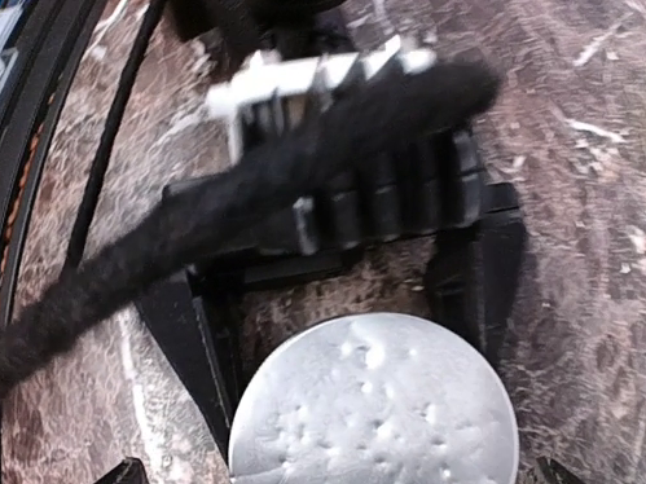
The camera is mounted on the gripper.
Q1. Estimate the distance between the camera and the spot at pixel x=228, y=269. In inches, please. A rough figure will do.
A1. 6 inches

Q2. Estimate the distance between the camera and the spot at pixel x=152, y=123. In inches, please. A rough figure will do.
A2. 9 inches

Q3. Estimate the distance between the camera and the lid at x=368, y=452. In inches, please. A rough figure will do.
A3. 4 inches

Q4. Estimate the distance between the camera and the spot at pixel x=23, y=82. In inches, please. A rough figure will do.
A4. 9 inches

